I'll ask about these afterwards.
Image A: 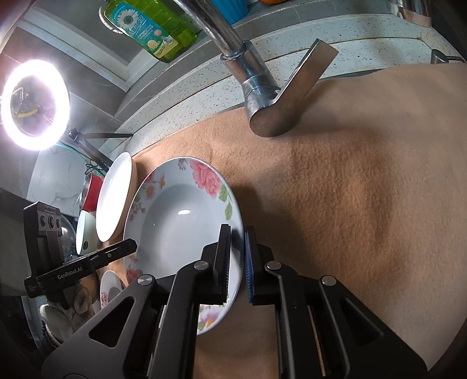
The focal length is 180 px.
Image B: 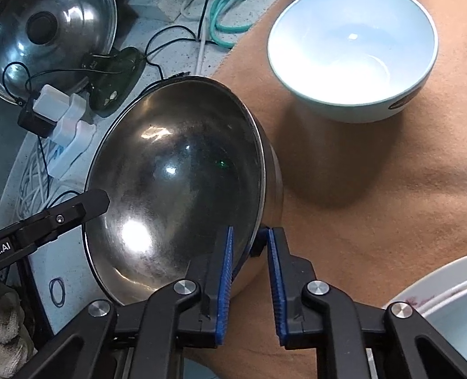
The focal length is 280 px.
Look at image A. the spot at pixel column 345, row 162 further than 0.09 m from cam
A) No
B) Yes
B) Yes
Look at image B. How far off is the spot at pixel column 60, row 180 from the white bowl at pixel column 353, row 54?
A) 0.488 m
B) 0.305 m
A) 0.488 m
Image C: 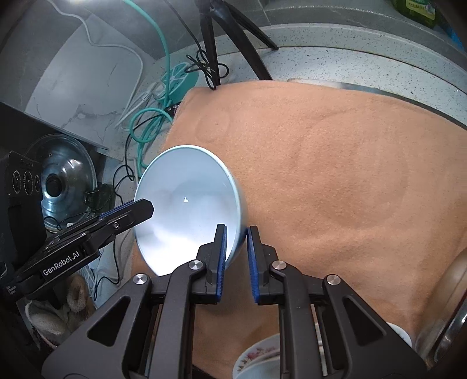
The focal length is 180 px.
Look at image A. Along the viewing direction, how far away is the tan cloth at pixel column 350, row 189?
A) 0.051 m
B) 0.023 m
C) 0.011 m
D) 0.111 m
D) 0.111 m
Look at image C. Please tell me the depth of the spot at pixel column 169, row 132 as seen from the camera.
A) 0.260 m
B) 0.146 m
A) 0.260 m
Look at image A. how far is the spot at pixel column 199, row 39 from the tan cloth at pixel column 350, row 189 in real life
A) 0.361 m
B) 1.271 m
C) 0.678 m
A) 0.361 m
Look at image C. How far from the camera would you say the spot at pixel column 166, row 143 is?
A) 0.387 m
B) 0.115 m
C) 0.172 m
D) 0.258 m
D) 0.258 m
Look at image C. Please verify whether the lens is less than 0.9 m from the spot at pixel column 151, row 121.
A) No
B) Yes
B) Yes
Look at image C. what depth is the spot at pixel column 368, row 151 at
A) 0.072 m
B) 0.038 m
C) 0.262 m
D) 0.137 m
D) 0.137 m
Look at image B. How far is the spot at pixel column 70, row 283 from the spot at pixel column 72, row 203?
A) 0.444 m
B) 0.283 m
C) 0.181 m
B) 0.283 m
